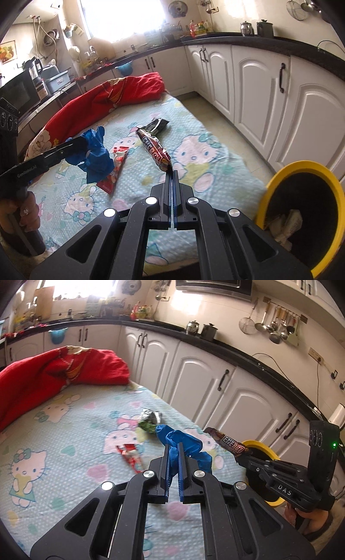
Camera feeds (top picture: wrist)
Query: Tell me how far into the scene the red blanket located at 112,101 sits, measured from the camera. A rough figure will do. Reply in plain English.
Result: The red blanket located at 112,101 sits 46 cm from the camera.
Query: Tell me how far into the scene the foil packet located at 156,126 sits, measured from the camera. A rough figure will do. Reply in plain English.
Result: The foil packet located at 156,126 sits 28 cm from the camera.
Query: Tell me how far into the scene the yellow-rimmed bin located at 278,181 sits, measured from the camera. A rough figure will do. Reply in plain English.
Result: The yellow-rimmed bin located at 278,181 sits 18 cm from the camera.
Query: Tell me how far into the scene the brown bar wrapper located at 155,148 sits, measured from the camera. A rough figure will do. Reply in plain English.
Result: The brown bar wrapper located at 155,148 sits 13 cm from the camera.
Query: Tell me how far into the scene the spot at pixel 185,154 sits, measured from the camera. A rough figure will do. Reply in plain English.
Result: The spot at pixel 185,154 sits 23 cm from the camera.
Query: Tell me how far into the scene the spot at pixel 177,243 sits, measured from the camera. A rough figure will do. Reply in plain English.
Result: The spot at pixel 177,243 sits 13 cm from the camera.
